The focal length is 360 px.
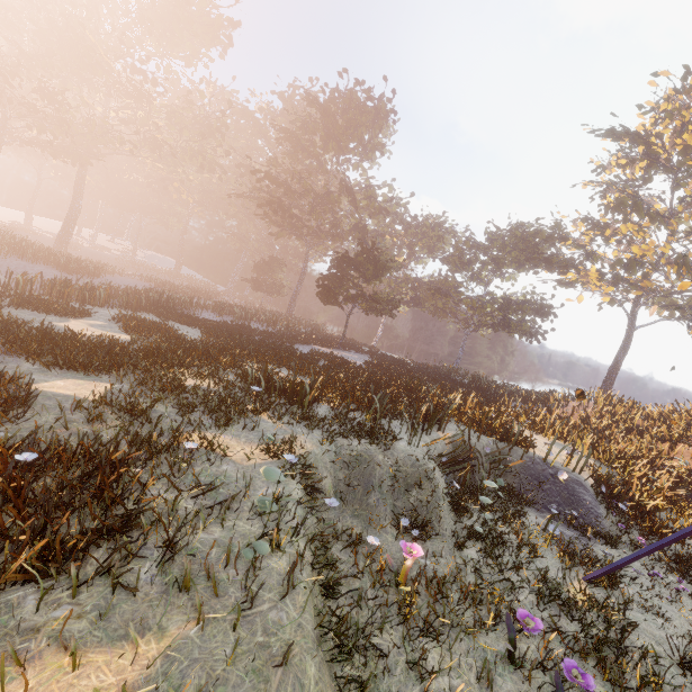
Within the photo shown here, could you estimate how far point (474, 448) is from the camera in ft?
35.8

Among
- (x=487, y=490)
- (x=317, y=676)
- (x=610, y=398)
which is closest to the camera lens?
(x=317, y=676)

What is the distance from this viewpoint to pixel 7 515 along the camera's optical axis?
3.77 meters

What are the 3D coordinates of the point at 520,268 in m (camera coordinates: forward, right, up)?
(40.13, 19.43, 8.63)

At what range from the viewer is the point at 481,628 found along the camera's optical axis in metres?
5.30

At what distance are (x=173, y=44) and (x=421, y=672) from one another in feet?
189

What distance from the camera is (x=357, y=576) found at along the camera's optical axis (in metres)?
5.59

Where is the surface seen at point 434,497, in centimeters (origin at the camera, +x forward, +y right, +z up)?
(801, 198, -338)

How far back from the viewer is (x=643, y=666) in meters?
5.58

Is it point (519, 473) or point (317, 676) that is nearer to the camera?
point (317, 676)

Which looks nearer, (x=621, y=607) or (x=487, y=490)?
(x=621, y=607)

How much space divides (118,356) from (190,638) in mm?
8545

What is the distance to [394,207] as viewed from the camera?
4316 centimetres

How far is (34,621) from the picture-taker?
111 inches

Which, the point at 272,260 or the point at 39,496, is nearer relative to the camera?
the point at 39,496

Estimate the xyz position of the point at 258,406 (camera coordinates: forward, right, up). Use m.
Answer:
(8.72, -2.12, -1.48)

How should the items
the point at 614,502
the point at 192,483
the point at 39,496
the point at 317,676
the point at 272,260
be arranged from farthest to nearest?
the point at 272,260, the point at 614,502, the point at 192,483, the point at 39,496, the point at 317,676

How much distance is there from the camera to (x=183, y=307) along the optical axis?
25.8m

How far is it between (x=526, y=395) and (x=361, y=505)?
2285cm

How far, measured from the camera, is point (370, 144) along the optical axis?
127 ft

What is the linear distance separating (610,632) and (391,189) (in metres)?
42.9

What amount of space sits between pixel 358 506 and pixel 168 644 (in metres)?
4.99

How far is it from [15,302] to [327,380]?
37.2 ft
